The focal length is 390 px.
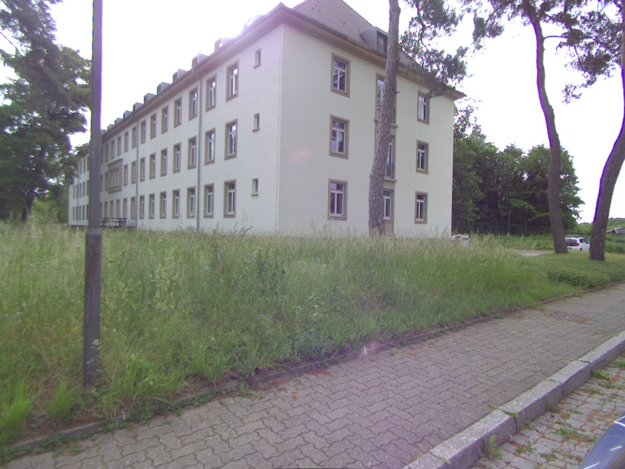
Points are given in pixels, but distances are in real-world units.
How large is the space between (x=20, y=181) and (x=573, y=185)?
76018mm

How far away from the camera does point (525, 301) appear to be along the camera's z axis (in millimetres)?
7360

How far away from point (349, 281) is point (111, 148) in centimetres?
4921

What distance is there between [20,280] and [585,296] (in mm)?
10397

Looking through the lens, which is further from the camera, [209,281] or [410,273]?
[410,273]

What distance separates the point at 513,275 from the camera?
8407 millimetres

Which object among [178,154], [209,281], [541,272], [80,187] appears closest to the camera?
[209,281]

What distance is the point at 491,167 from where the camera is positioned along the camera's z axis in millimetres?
69983

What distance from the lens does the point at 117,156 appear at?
4414 cm

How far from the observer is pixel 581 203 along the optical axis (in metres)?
65.3

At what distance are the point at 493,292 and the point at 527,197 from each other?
7208cm

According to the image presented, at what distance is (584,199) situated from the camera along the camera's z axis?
212 feet

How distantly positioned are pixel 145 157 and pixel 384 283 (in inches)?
1389

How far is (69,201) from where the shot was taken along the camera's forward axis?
69322 millimetres

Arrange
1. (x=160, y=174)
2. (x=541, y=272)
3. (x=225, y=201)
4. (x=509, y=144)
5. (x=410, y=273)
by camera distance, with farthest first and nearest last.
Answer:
(x=509, y=144) > (x=160, y=174) > (x=225, y=201) > (x=541, y=272) > (x=410, y=273)

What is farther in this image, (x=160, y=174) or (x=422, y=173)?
(x=160, y=174)

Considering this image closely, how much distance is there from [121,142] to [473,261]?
4398cm

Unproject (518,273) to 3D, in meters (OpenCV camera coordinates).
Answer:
(4.52, 0.83, 8.47)

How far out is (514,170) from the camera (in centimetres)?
7062

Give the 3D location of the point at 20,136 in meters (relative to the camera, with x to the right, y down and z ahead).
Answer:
(-33.42, -10.76, 44.43)

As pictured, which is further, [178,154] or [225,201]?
[178,154]

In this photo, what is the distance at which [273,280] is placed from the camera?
18.2 ft

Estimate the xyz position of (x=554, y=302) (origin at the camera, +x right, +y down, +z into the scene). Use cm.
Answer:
(490, 133, 781)
